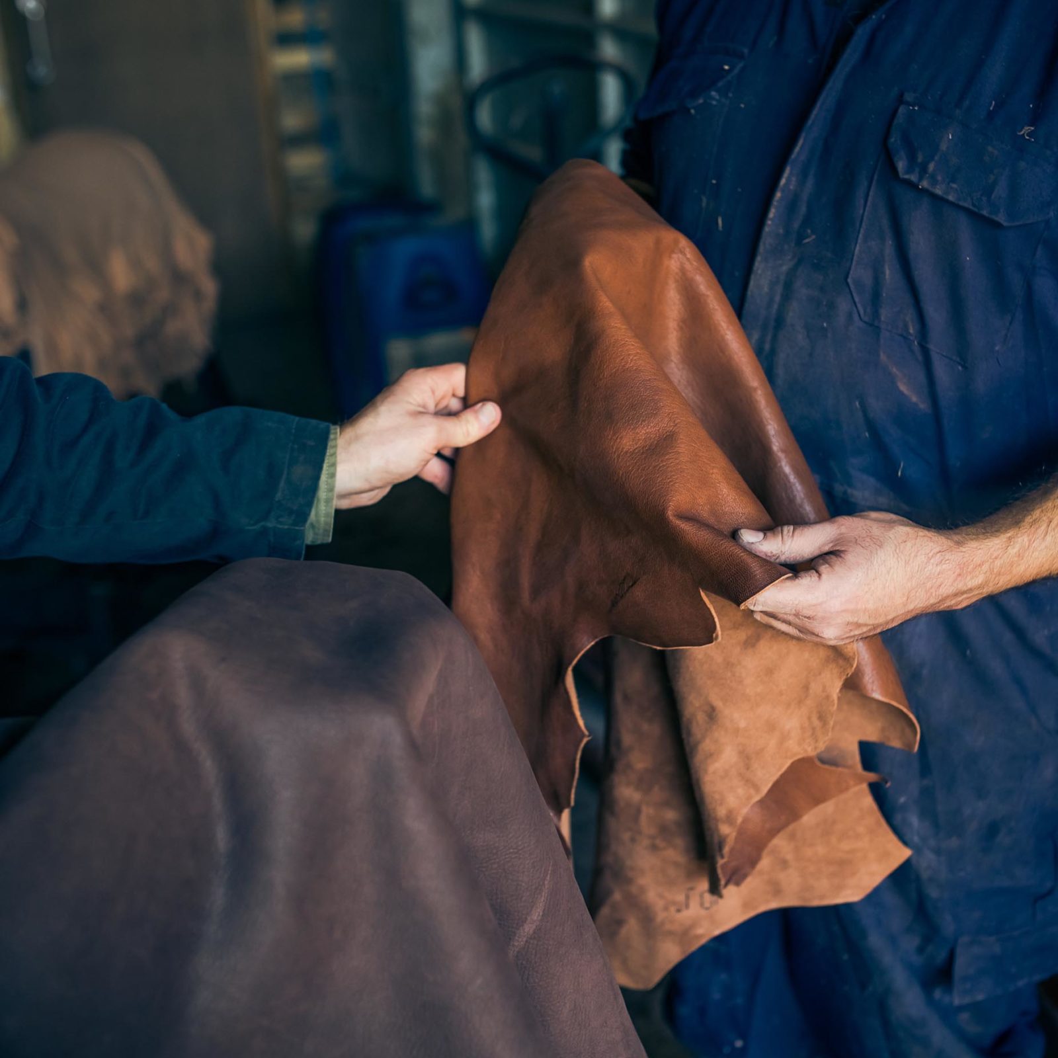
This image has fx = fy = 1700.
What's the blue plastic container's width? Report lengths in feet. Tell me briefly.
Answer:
The true width of the blue plastic container is 1.1 feet.
